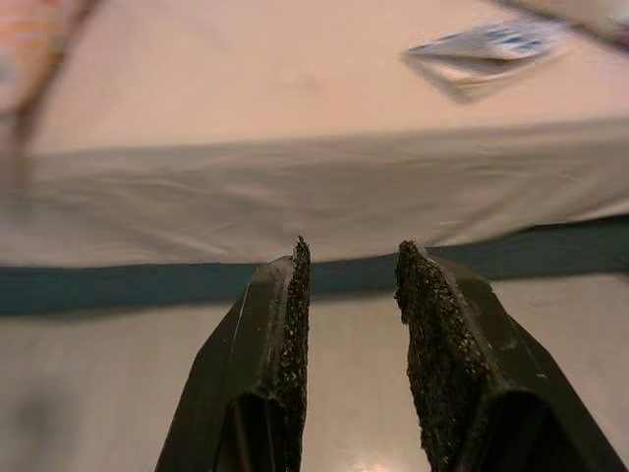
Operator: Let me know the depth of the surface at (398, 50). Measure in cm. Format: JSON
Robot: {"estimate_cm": 62.3}
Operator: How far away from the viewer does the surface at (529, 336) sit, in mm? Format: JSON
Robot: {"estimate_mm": 66}
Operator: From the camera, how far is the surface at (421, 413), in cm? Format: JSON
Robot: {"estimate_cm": 8.6}
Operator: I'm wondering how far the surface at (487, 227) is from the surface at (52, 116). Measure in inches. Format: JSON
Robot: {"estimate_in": 26.5}
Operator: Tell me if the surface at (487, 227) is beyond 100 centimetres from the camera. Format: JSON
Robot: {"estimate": false}
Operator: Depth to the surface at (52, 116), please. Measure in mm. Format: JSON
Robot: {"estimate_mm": 535}
